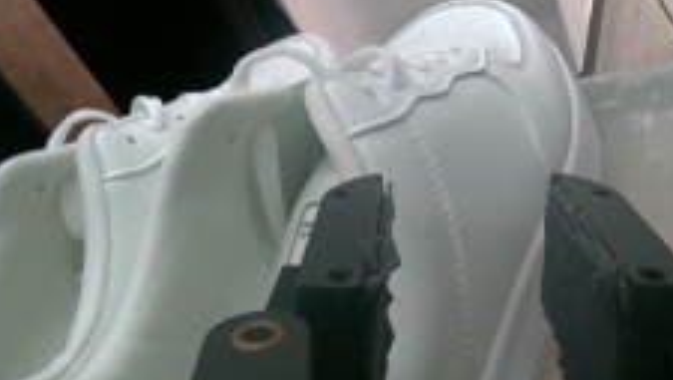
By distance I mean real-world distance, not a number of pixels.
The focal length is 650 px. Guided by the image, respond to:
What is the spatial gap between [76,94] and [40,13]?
0.182 meters

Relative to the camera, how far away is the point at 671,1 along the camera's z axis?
1.751 m

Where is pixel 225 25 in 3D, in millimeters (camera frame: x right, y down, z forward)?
(-241, -367, 1485)

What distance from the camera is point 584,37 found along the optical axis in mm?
1726

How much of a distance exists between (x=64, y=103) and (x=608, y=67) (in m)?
1.359

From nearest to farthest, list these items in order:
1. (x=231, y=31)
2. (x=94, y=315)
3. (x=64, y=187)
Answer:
(x=94, y=315)
(x=64, y=187)
(x=231, y=31)

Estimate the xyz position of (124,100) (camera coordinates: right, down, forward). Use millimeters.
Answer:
(-464, -199, 1502)

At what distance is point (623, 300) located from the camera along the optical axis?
71mm

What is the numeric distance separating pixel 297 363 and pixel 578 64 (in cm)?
172.8

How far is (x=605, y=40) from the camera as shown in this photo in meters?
1.815

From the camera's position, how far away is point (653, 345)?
7.1cm

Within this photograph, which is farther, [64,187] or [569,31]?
[569,31]

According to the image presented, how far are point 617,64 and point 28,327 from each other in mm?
1765

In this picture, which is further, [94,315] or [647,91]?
[647,91]

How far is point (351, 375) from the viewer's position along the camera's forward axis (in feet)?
0.254

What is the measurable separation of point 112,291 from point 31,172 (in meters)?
0.073

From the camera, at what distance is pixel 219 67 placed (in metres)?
1.548

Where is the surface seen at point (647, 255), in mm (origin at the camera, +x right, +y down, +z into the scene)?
(38, 8, 76)

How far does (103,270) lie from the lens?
0.192 m

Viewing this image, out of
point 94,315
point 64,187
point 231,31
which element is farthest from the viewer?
point 231,31

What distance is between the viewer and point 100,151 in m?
0.203

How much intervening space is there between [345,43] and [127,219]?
5.521 ft
